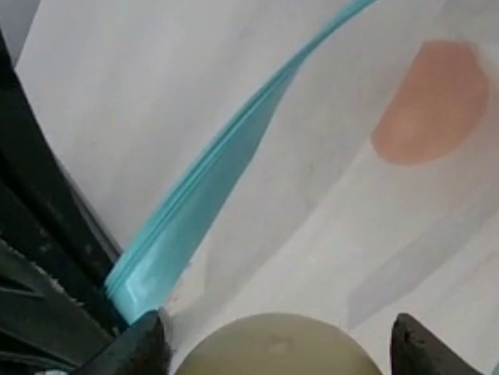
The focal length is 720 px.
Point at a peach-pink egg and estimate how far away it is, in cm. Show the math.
Position in the image: (439, 102)
Opposite edges: (405, 164), (471, 46)
Size in pixels = √((471 - 405)² + (164 - 46)²) = 135 px
Real size ≈ 6.9 cm
Depth = focal length × real size / size in pixels = 720 × 6.9 / 135 = 36.8 cm
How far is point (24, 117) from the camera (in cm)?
16.5
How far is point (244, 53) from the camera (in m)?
0.468
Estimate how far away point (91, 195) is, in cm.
59.0
